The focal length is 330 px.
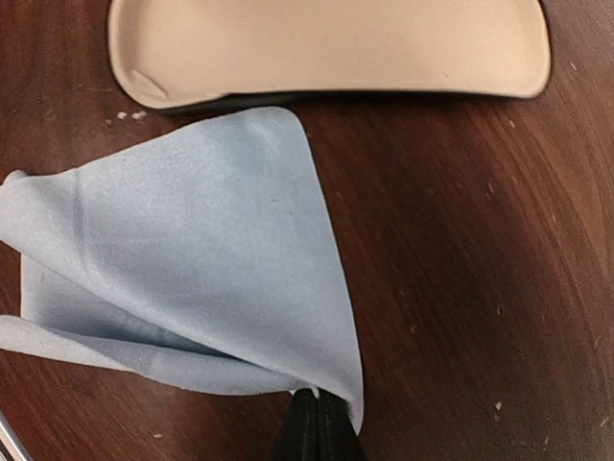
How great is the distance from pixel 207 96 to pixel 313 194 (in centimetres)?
4.2

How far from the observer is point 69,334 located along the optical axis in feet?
0.26

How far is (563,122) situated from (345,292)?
0.12 m

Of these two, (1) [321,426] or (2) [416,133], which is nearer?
(1) [321,426]

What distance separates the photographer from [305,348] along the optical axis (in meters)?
0.09

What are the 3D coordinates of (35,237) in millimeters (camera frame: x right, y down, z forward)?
(-87, 3, 77)

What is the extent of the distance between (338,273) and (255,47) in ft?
0.25

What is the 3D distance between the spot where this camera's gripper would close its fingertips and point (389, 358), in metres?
0.03

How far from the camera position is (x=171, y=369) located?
3.35 inches

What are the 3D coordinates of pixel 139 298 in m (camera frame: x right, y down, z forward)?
(-0.049, 0.020, 0.083)

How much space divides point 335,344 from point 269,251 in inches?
1.33

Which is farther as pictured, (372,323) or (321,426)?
(372,323)

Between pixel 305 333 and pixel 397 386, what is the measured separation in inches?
1.49

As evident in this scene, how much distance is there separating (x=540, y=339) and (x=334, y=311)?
0.09 meters

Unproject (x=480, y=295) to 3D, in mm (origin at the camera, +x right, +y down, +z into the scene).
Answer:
(59, 23, 101)

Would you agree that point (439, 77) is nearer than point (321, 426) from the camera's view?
No

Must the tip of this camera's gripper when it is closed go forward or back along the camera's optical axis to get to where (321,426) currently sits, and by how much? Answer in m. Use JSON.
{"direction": "back", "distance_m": 0.020}

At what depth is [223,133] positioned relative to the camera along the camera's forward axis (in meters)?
0.09

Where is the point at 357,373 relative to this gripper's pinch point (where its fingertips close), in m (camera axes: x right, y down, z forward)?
(0.013, -0.009, 0.002)

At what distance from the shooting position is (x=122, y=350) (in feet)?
0.27

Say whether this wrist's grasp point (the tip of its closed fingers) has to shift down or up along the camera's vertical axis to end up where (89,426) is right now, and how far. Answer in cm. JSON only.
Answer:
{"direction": "down", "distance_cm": 1.7}

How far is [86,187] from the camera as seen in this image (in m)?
0.09

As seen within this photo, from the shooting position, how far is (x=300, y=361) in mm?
90

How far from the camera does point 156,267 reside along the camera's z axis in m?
0.09

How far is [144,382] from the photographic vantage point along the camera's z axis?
0.09 m
